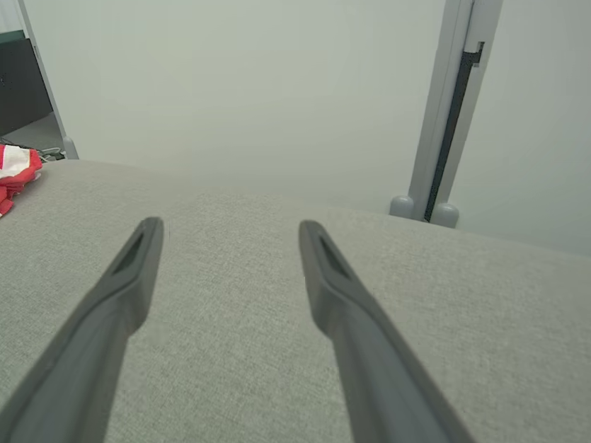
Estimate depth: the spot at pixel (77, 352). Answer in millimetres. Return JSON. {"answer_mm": 59}
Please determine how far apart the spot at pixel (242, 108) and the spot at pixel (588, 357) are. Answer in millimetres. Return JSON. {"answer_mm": 625}
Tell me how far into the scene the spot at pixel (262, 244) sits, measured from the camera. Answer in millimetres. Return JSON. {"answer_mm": 332}
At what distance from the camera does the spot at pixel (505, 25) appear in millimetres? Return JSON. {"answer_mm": 490}
